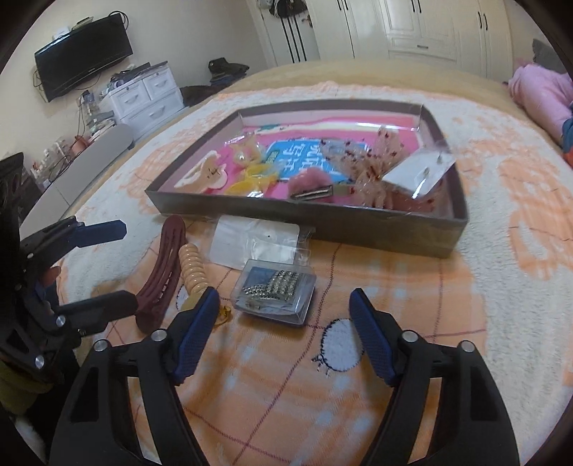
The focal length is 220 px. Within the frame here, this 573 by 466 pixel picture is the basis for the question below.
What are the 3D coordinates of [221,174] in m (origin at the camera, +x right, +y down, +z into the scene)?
(-0.073, -0.071, 0.242)

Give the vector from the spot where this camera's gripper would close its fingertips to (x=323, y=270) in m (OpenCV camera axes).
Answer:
(0.025, -0.014, 0.015)

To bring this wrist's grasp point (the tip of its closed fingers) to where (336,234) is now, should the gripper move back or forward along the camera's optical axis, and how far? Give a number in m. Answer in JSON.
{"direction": "forward", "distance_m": 0.021}

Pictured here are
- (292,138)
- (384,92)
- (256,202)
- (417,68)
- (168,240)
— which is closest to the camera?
(256,202)

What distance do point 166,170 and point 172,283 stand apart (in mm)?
156

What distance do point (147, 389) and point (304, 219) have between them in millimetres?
130

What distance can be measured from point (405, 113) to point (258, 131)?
0.229m

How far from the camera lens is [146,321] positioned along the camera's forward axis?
0.446 ft

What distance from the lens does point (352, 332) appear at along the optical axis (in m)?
0.110

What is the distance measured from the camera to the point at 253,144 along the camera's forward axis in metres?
0.229

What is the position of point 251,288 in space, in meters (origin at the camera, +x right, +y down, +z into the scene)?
(-0.019, 0.031, 0.125)

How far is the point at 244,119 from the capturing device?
346mm

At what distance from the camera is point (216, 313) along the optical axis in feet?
0.355

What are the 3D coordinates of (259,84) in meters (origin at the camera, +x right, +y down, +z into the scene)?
(-0.097, -0.583, 0.704)

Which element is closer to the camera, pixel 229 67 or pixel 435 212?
pixel 435 212

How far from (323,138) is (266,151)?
7.4 centimetres

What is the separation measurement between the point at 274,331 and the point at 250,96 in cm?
63.5

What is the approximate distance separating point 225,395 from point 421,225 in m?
0.150

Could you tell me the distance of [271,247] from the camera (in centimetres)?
15.2

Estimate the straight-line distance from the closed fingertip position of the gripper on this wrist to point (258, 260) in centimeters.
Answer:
2.9

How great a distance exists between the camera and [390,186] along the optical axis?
0.142 m

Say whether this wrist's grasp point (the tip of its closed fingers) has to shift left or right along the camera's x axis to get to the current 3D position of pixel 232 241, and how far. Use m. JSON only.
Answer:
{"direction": "left", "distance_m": 0.040}

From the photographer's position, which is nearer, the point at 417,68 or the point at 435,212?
the point at 435,212

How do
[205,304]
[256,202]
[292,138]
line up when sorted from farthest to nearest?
[292,138], [256,202], [205,304]

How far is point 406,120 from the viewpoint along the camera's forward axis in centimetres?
24.2

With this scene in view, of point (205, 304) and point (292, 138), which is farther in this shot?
point (292, 138)

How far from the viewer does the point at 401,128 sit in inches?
9.73
